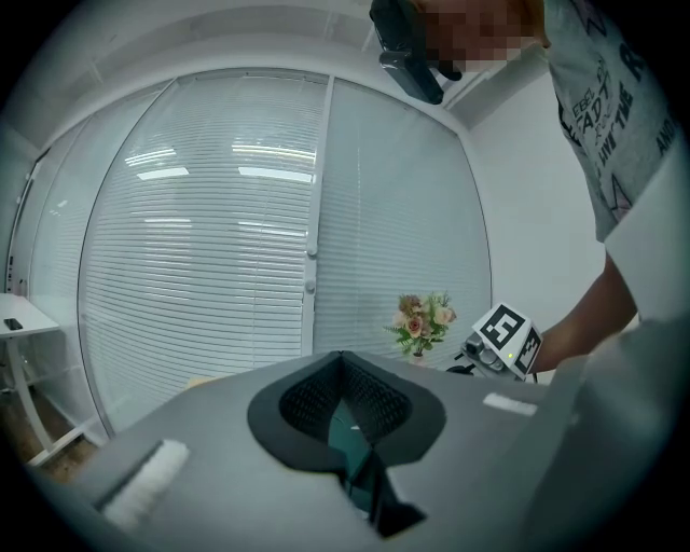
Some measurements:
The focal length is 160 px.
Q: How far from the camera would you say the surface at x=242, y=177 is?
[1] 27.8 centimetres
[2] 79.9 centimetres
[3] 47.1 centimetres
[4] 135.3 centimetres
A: 3
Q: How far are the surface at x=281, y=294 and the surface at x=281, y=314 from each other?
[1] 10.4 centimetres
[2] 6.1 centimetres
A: 2
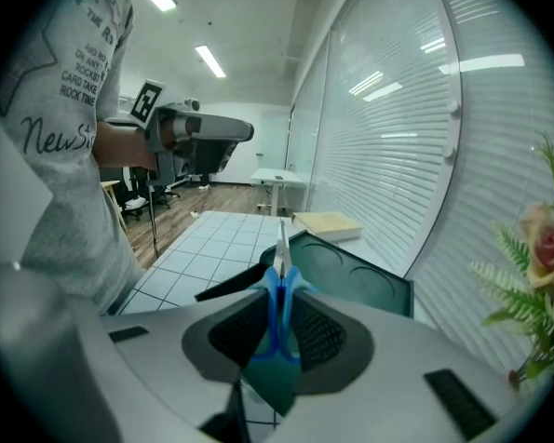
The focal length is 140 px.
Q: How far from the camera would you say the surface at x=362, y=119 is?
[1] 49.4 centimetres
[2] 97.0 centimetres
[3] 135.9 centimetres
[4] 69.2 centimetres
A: 1
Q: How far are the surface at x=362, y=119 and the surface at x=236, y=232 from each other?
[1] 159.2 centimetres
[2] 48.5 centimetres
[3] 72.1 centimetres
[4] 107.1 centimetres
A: 3
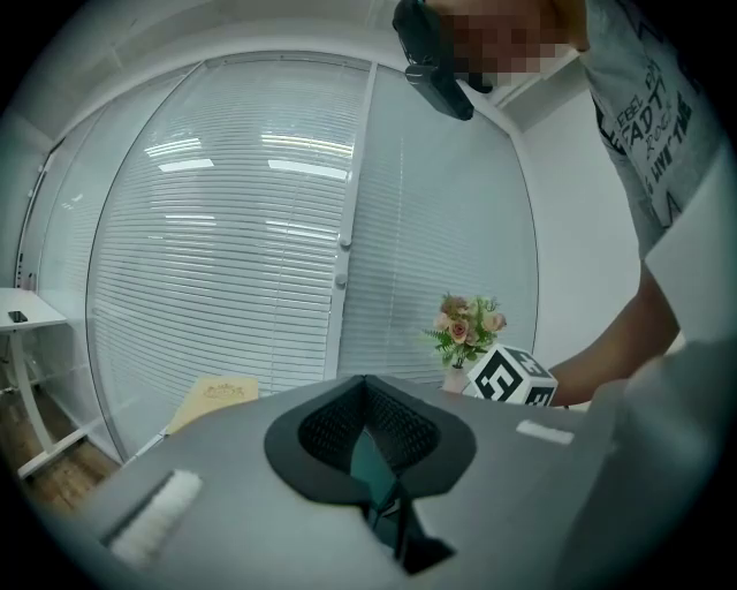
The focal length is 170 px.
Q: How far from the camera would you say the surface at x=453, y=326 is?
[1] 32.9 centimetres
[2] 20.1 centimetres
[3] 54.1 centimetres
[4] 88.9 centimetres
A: 1
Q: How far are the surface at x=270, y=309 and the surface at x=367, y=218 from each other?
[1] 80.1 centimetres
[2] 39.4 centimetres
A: 2
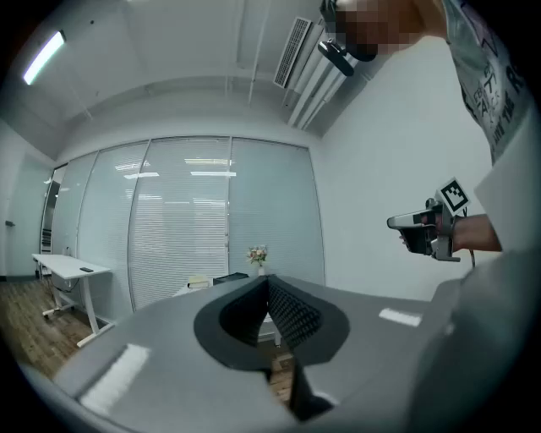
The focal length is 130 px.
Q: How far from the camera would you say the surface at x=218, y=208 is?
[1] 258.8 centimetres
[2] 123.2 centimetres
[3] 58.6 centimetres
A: 2
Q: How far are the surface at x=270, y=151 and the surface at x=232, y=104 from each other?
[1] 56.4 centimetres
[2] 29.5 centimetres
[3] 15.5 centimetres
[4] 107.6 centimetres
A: 4
